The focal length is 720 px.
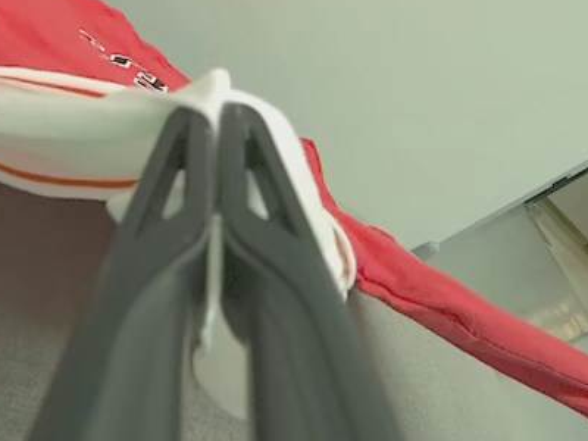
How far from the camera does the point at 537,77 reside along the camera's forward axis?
1062 mm

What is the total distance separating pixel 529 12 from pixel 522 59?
0.09 m

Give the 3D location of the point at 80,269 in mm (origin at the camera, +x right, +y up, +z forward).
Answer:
(-85, -20, 285)

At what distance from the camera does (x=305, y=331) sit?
2.90 inches

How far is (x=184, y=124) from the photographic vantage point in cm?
9.5

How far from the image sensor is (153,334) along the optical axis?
7.0 centimetres

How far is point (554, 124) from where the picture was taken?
117.1 cm

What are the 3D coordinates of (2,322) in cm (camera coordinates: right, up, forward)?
(-9.8, -3.5, 24.0)

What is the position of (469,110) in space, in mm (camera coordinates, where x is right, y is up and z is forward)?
(254, 163, 1082)

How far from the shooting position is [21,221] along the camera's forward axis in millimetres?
268

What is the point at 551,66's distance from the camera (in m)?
1.05

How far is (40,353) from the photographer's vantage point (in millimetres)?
249

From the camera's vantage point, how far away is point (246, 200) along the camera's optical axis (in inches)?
3.41
